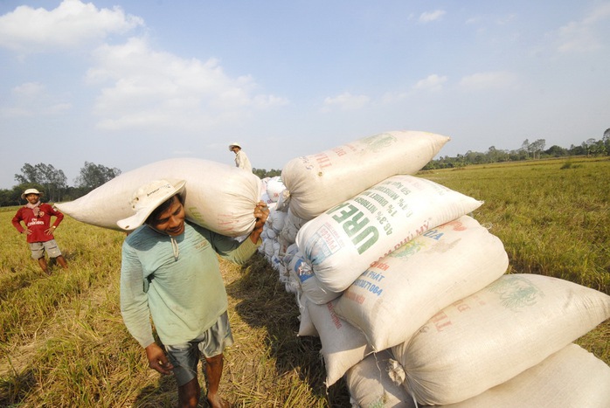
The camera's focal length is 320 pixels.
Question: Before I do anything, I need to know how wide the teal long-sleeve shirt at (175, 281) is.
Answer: That'd be about 0.6 metres.

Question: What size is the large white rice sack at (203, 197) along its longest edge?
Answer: 1.0 metres end to end.

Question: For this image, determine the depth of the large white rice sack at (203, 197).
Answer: It's roughly 1.5 metres from the lens.

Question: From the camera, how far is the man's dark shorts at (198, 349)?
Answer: Around 1.8 metres.

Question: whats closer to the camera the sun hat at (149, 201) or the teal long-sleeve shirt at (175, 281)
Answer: The nearer one is the sun hat.

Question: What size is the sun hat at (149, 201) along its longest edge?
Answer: Approximately 0.3 metres.

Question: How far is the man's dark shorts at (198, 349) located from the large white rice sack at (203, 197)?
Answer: About 0.9 metres.

